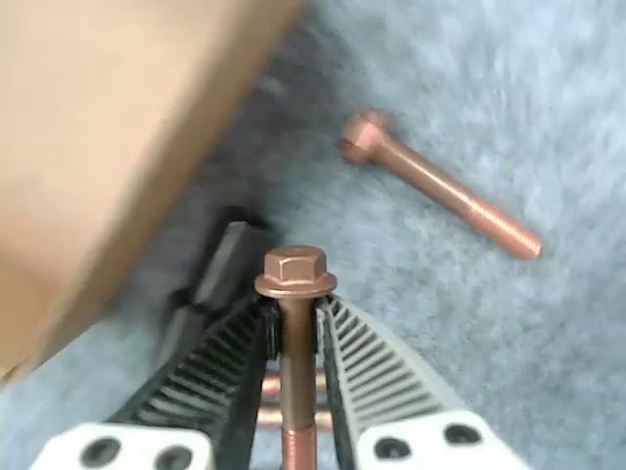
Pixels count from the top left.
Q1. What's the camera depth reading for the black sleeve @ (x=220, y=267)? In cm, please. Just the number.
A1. 15.3

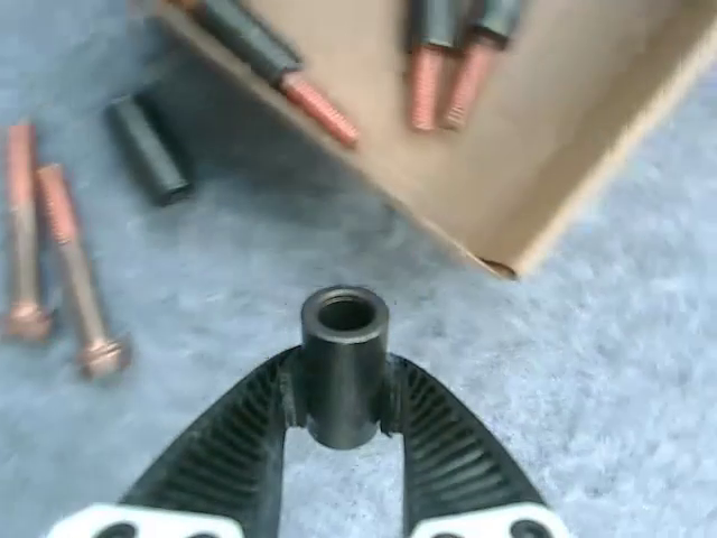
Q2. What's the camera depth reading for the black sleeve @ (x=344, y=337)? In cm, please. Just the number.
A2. 10.2

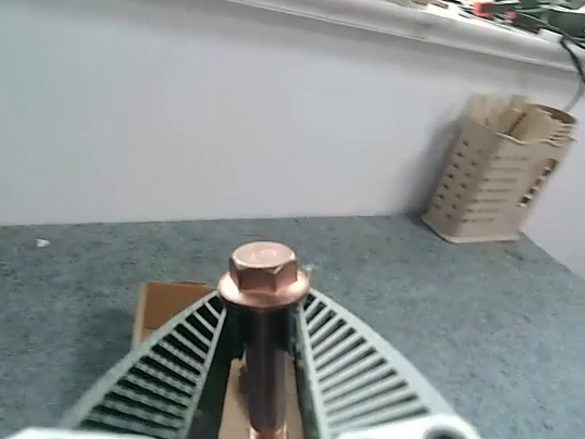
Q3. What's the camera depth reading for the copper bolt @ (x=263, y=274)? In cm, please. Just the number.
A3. 11.0

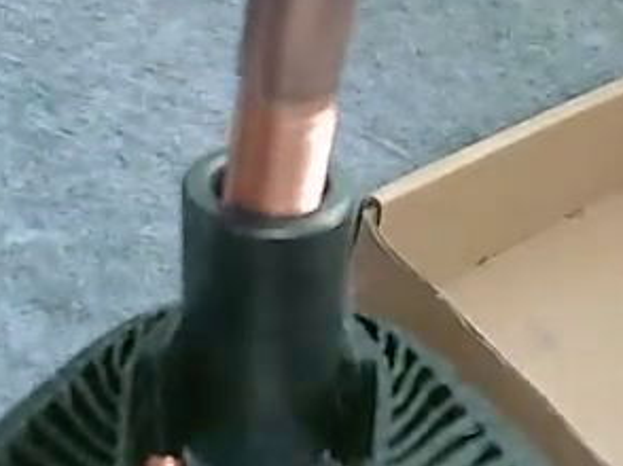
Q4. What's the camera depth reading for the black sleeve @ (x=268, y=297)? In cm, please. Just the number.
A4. 10.3

